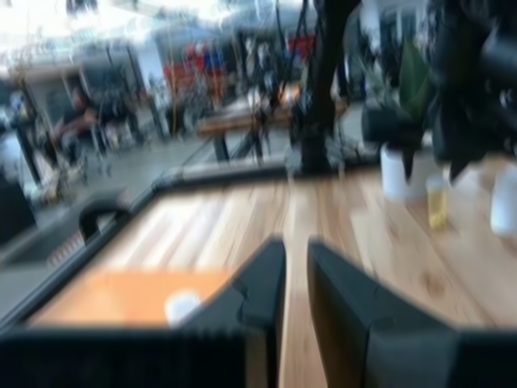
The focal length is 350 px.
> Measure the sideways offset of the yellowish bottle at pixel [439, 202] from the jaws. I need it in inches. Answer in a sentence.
The lateral shift required before the jaws line up with the yellowish bottle at pixel [439, 202] is 8.5 inches to the right.
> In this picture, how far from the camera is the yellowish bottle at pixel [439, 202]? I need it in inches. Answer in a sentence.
The distance from the camera to the yellowish bottle at pixel [439, 202] is 18.2 inches.
